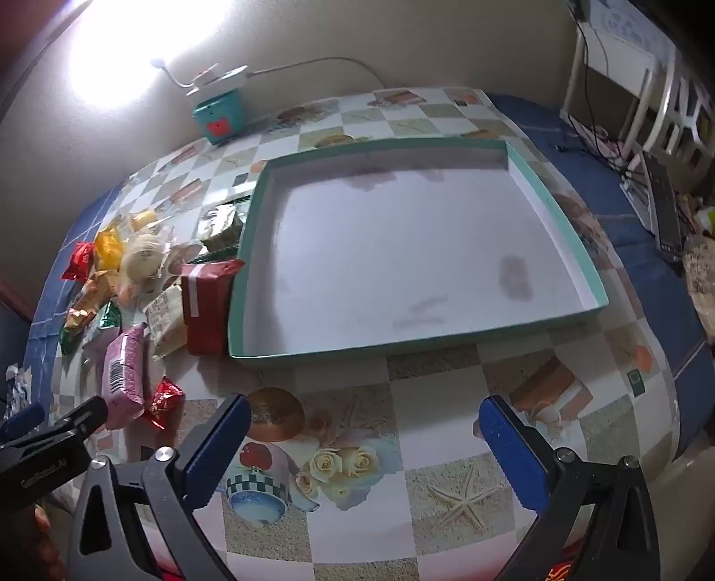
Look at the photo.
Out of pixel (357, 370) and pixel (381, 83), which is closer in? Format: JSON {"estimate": "pixel (357, 370)"}
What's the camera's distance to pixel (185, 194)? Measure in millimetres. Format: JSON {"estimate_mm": 312}
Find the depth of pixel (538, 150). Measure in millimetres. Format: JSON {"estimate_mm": 287}
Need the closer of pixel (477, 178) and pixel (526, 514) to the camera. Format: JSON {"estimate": "pixel (526, 514)"}
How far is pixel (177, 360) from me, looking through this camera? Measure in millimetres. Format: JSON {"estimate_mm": 200}
